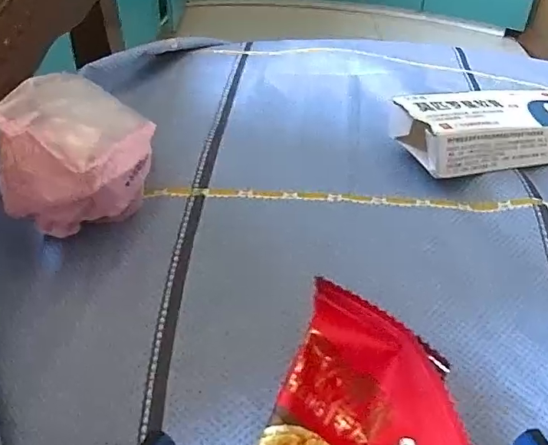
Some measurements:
Seen from the camera, the spot at pixel (233, 227) lies at a depth of eight inches.
Along the camera's viewing axis, the blue tablecloth @ (362, 232) is eight inches out.
The z-distance from the camera to the pink crumpled bag @ (74, 163) is six inches.
